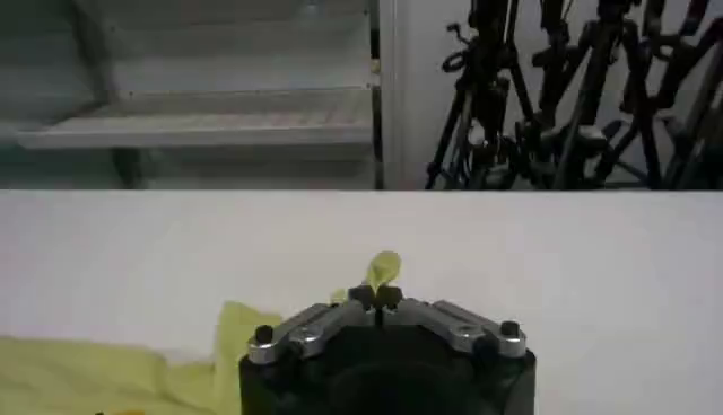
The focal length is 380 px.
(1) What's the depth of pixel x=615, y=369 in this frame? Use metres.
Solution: That's 0.193 metres.
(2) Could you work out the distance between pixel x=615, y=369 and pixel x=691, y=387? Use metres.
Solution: About 0.032 metres.
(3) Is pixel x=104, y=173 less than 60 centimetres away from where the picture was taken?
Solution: No
